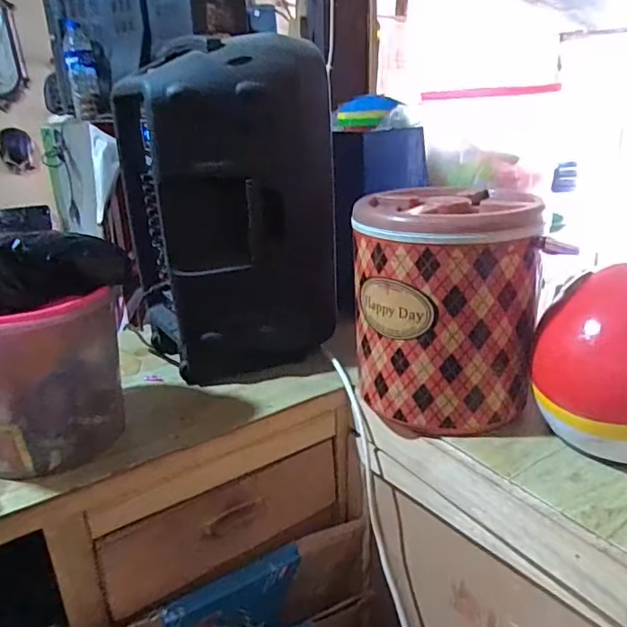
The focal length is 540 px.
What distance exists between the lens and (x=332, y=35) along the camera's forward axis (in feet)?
4.743

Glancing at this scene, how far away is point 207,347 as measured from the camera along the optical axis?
0.946 metres

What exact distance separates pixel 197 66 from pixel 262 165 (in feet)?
0.573

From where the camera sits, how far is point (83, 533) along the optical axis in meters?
0.742

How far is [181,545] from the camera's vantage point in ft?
2.667

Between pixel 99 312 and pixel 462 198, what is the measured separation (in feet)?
1.813

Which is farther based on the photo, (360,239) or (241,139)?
(241,139)

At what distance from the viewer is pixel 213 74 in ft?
2.690

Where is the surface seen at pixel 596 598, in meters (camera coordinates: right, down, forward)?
(0.317, 0.320, 0.602)

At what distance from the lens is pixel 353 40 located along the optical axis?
1499 mm

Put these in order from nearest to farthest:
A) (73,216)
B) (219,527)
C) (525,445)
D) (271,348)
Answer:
(525,445)
(219,527)
(271,348)
(73,216)

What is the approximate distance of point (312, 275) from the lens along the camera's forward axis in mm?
968

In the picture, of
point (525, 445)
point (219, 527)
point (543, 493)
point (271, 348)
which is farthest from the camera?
point (271, 348)

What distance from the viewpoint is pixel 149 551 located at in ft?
2.599

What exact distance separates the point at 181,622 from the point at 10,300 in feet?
1.728

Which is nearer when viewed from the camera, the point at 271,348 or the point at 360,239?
the point at 360,239

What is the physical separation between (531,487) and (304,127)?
0.627 m

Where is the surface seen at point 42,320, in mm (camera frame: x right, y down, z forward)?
(-352, 9, 698)

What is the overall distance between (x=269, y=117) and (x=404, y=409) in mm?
499

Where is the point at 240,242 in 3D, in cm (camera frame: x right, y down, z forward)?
(-12.2, -11.9, 89.6)

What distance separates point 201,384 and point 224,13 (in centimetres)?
94.9

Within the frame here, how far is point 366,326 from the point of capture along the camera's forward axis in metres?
0.810
